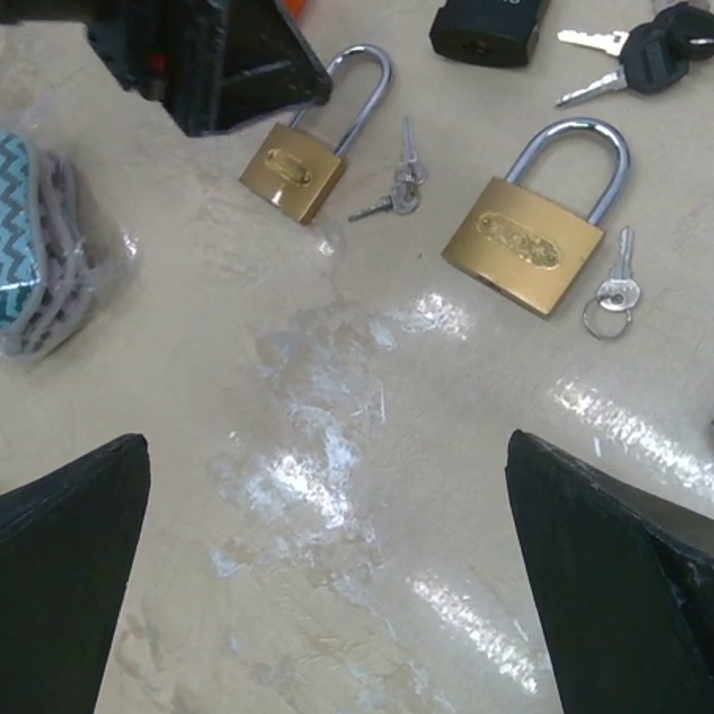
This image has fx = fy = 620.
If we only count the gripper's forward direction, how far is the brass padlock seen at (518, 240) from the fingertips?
0.173 m
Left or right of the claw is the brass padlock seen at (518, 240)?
right
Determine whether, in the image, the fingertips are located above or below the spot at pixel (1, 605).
above
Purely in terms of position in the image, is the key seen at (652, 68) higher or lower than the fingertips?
higher
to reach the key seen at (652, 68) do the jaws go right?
yes
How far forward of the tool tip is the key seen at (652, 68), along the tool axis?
0.232 m
